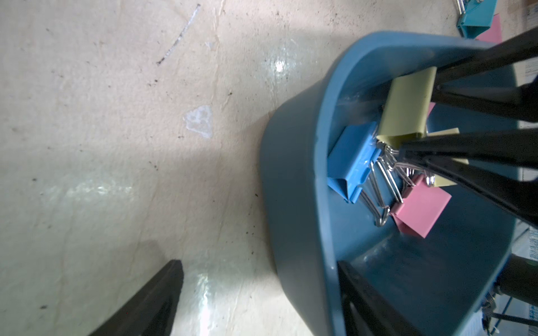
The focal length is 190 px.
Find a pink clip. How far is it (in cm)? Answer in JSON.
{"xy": [422, 210], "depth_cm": 17.1}
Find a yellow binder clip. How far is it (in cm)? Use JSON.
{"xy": [407, 107], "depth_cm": 11.8}
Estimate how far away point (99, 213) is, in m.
0.084
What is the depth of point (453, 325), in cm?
11.8
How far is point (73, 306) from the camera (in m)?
0.080
